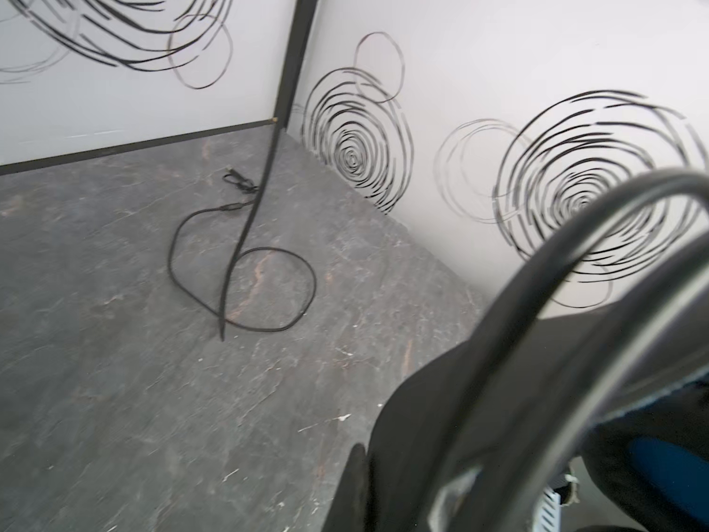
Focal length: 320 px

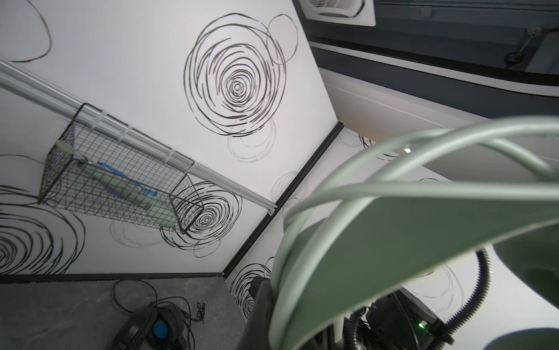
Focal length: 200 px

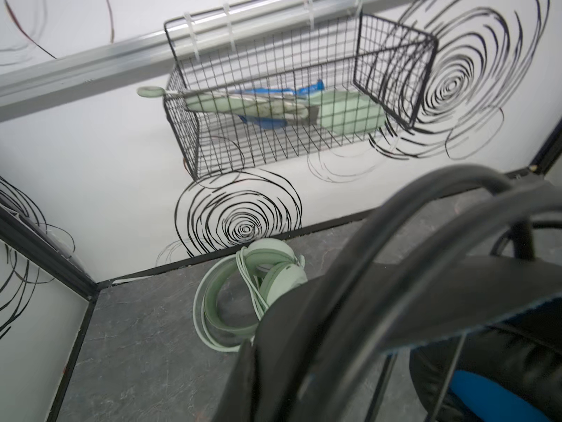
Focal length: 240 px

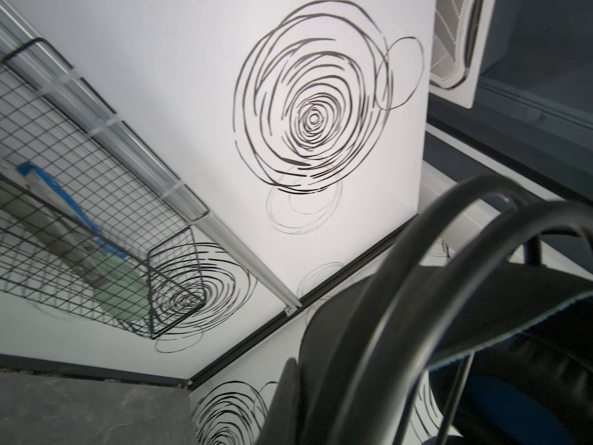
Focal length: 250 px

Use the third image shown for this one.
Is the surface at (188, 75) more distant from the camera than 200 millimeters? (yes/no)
Yes.
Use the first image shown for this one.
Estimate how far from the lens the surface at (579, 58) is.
Approximately 482 millimeters.
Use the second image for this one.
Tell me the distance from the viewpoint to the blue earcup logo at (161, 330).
Approximately 529 millimeters.
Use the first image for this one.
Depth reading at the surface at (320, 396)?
Approximately 401 millimeters.
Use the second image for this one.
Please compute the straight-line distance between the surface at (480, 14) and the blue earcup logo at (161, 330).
Approximately 2628 millimeters.
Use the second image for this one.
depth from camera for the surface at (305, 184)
Approximately 990 millimeters.
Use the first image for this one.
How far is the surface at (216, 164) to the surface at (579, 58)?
Approximately 633 millimeters.
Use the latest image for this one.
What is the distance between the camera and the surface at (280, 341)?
Approximately 826 millimeters.
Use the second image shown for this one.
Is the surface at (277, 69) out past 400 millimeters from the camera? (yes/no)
Yes.
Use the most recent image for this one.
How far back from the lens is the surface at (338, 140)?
Approximately 510 millimeters.
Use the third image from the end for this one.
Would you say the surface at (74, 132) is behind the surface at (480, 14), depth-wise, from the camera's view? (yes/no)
No.
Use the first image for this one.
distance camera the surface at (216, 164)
Approximately 608 millimeters.
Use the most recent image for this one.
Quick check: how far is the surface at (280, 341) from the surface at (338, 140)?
Approximately 631 millimeters.
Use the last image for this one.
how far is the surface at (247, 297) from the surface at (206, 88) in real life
Approximately 517 millimeters.
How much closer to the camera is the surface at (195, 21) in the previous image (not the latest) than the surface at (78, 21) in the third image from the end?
58 millimeters.
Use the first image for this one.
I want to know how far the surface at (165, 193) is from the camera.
Approximately 519 millimeters.
